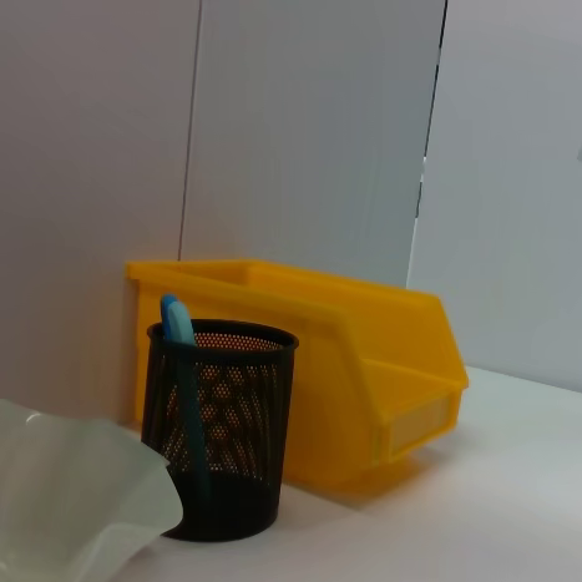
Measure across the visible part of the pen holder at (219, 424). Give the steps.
Actual size: about 13.0 cm
Edge pixels: (197, 540), (224, 320)
Size in pixels = sqrt((224 - 197)^2 + (540 - 320)^2) = 222 px
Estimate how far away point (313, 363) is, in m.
0.48
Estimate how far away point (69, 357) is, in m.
0.51
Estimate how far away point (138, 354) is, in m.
0.56
